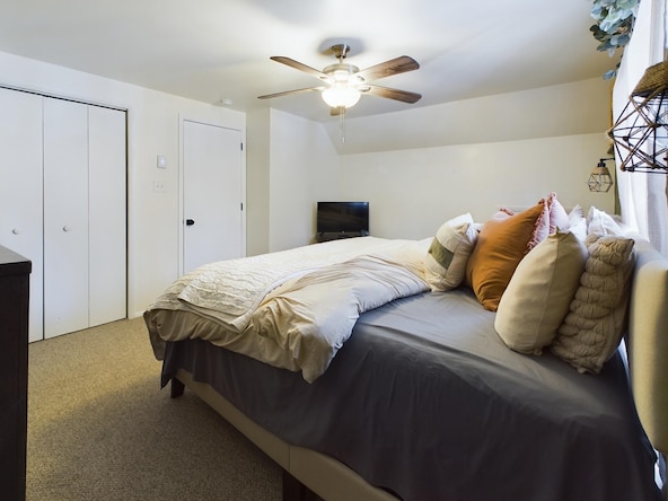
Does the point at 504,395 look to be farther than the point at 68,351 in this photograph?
No

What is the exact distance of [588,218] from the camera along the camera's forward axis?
2.04m

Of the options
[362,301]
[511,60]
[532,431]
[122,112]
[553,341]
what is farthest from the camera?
[122,112]

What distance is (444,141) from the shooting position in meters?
4.31

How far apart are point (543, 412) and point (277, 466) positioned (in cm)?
127

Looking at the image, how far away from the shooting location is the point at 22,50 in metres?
2.72

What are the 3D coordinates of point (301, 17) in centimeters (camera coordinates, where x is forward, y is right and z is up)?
(216, -19, 137)

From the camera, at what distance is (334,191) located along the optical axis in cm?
529

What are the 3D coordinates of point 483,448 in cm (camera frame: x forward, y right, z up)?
(97, 40, -53)

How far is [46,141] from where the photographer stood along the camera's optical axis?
3.00 meters

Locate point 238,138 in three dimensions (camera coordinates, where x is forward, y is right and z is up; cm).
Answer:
(435, -113, 133)

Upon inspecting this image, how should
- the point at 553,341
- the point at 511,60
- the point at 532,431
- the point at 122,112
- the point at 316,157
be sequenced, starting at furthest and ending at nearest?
the point at 316,157, the point at 122,112, the point at 511,60, the point at 553,341, the point at 532,431

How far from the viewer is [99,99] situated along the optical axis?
127 inches

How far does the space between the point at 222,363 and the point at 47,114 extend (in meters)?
2.75

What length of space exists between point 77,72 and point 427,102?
3270 millimetres

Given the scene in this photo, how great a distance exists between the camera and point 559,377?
0.97 metres

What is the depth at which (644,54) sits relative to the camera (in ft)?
4.40

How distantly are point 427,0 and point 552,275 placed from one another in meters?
1.72

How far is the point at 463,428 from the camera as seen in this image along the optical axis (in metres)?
1.02

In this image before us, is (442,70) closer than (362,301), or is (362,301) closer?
(362,301)

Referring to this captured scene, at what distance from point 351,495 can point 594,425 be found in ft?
2.66

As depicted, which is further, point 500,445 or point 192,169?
point 192,169

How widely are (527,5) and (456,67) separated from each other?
3.02 ft
